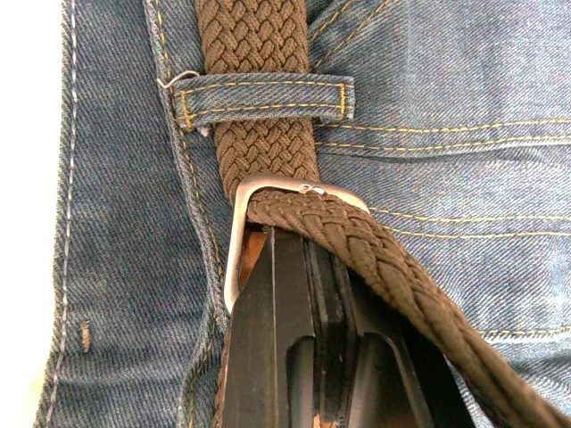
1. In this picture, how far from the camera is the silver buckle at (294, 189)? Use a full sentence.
The camera is separated from the silver buckle at (294, 189) by 95 mm.
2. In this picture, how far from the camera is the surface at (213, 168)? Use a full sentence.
The camera is separated from the surface at (213, 168) by 104 mm.
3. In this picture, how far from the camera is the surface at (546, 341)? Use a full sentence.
The camera is separated from the surface at (546, 341) by 120 mm.
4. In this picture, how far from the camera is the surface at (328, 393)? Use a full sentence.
The camera is separated from the surface at (328, 393) by 63 mm.
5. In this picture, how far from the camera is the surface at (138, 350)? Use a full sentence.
The camera is separated from the surface at (138, 350) by 99 mm.
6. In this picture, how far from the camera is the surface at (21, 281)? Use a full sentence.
The camera is separated from the surface at (21, 281) by 96 mm.
